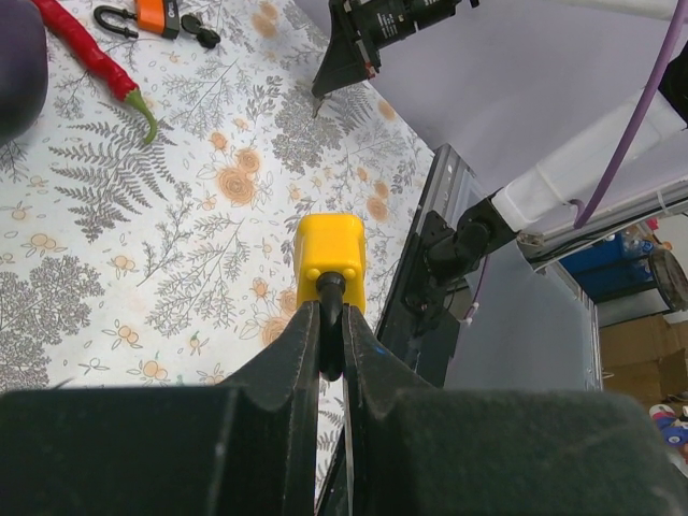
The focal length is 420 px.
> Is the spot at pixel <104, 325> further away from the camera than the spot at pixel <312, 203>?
No.
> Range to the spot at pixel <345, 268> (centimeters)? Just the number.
14.9
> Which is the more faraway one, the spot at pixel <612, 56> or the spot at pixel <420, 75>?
spot at pixel <420, 75>
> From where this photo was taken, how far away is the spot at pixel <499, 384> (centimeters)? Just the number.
64.6
